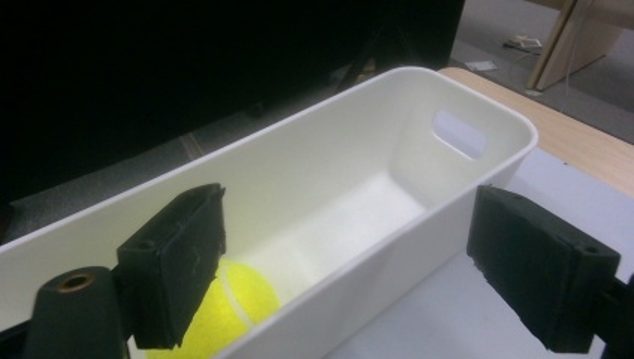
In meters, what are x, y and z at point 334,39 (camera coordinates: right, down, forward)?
(0.070, -0.551, 1.280)

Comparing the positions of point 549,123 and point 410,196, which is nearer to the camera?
point 410,196

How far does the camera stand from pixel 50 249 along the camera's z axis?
14.7 centimetres

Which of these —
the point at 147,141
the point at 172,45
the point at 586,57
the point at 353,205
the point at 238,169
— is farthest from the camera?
the point at 586,57

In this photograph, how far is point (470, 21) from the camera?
2001mm

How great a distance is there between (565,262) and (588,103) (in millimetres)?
1777

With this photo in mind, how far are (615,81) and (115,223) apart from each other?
6.689ft

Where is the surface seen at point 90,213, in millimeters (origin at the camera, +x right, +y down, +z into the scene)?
(-104, 16, 149)

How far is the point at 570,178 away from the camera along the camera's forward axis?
10.54 inches

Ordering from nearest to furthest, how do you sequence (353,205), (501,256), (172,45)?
(501,256) < (353,205) < (172,45)

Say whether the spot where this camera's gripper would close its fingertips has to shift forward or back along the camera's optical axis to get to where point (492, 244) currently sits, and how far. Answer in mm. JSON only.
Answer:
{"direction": "back", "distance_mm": 25}

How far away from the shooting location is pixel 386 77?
21.1 cm

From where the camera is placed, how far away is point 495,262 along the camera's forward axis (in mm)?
86

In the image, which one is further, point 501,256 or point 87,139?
point 87,139

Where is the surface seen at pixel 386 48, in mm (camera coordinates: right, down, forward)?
(297, -554, 1376)

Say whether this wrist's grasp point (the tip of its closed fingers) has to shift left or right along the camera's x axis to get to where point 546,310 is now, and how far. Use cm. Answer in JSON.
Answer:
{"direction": "right", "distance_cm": 4.1}

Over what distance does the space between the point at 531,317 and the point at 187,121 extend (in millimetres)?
1240

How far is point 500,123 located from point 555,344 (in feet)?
0.472

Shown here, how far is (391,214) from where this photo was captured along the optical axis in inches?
9.92

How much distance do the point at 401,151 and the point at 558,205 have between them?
0.418 ft

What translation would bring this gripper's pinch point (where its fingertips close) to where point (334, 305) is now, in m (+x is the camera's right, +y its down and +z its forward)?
(-0.001, 0.047, 0.026)

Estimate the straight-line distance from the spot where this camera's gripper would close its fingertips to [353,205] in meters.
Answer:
0.148

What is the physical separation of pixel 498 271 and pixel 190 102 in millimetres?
1194

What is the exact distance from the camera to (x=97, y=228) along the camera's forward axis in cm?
15.4

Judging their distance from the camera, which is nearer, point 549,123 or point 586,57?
point 549,123

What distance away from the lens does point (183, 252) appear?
0.069m

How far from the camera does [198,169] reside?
0.552 feet
